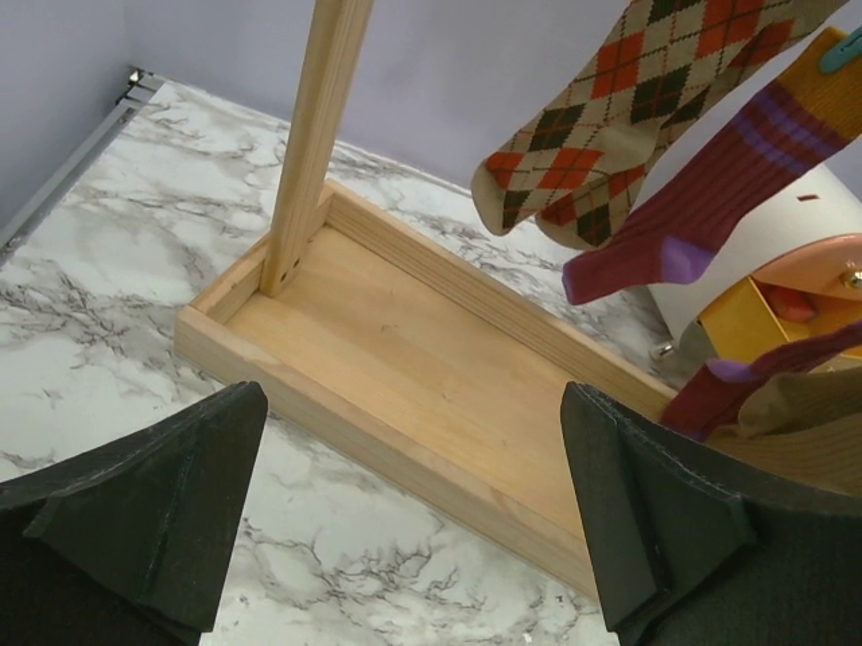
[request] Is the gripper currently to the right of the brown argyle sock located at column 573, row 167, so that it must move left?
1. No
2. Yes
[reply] 1
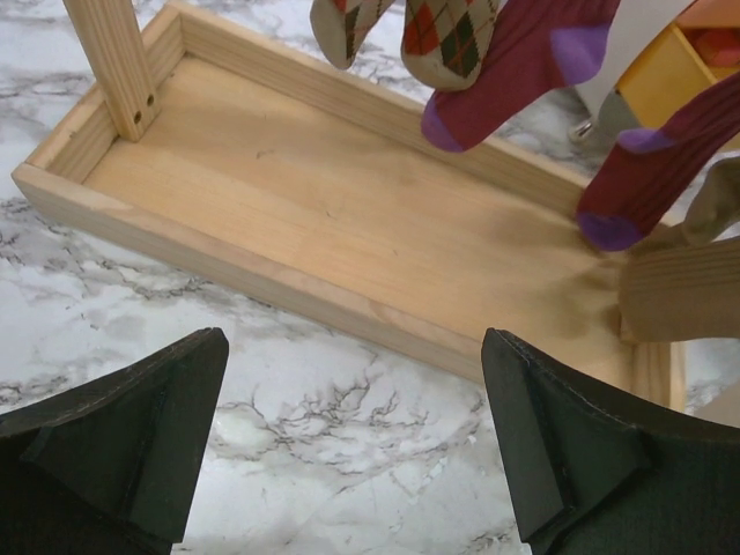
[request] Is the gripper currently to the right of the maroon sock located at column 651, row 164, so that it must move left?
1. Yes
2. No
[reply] 2
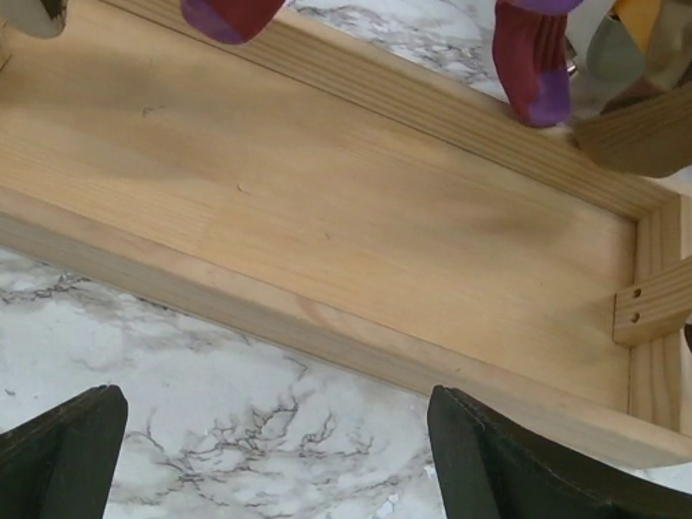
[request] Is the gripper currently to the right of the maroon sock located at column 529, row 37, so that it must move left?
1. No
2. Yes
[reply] 1
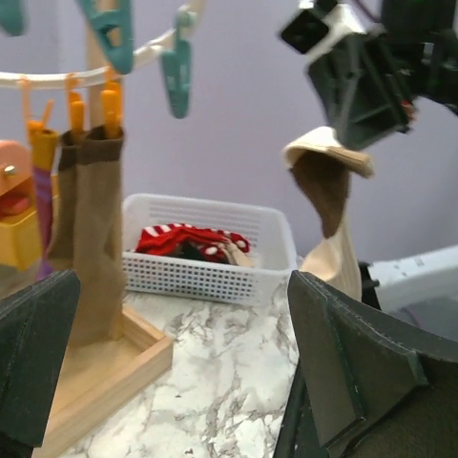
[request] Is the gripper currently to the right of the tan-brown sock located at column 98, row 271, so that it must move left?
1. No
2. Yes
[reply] 2
